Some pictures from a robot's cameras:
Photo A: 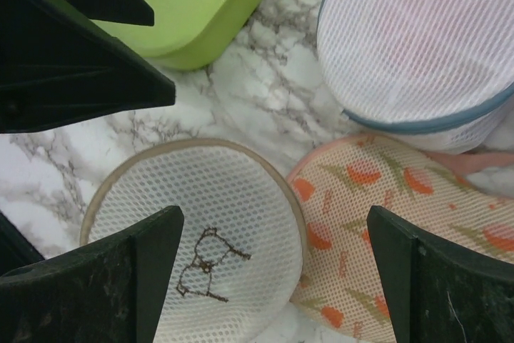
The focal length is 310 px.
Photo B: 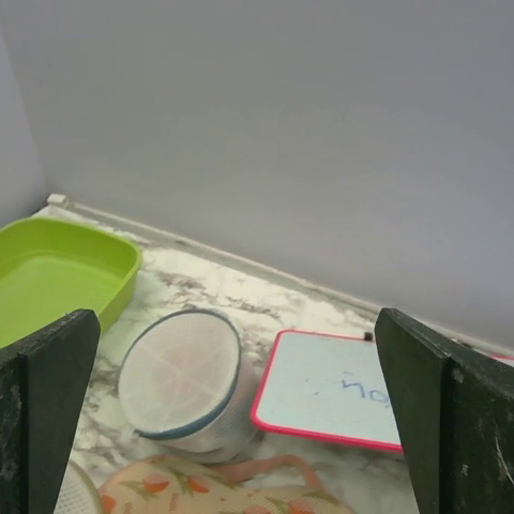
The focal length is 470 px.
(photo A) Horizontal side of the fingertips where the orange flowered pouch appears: right
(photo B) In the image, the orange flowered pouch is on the left.
